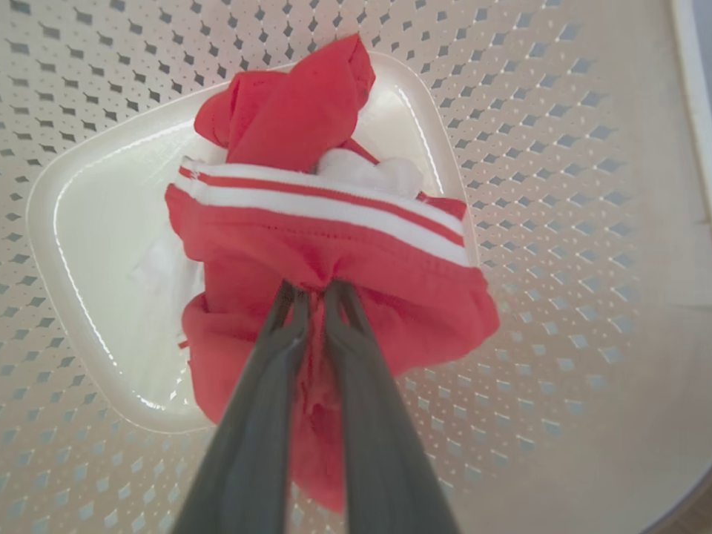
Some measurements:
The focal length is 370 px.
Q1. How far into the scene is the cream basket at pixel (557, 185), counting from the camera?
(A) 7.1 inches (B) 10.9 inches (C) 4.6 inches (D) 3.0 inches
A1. A

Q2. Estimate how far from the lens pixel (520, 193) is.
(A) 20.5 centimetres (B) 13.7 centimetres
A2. A

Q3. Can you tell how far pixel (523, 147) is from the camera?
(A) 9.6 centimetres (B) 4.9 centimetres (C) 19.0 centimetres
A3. C

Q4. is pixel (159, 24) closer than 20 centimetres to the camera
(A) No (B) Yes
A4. B

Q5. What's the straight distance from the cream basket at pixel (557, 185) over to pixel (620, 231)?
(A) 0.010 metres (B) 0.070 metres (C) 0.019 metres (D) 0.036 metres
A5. D

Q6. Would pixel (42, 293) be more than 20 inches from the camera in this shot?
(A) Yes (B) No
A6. B

